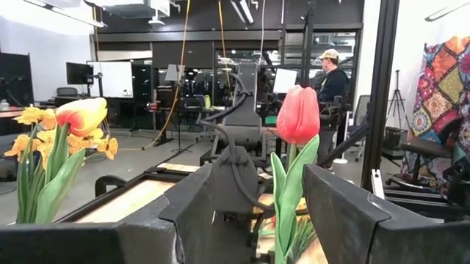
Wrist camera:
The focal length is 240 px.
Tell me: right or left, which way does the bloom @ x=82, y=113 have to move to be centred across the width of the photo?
Right.
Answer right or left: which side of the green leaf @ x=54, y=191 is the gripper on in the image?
Right.
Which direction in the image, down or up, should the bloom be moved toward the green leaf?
Down.
